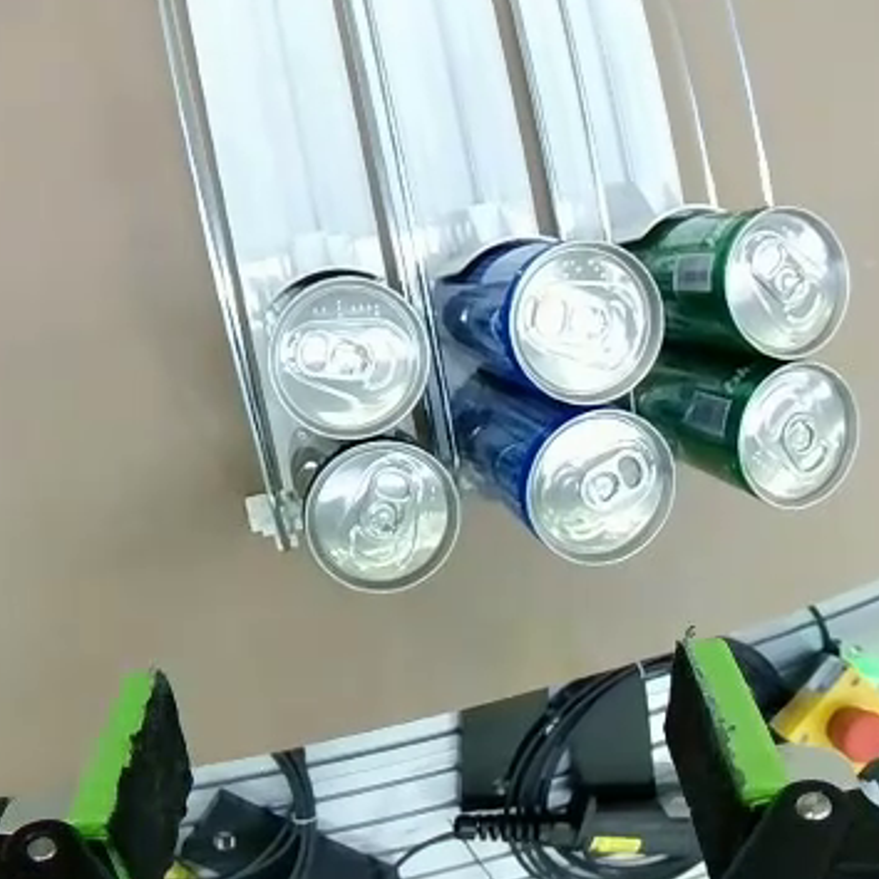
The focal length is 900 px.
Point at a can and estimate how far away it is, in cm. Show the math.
Position in the image: (587, 480)
Endpoints: (539, 538), (572, 408)
Apparent size = √((572 − 539)² + (538 − 408)²) = 134 px
Physical size ≈ 4.3 cm
Depth = focal length × physical size ÷ apparent size = 900 × 4.3 ÷ 134 = 28.9 cm
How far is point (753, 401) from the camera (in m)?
0.282
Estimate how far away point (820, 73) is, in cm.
40.9
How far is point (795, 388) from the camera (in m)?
0.282
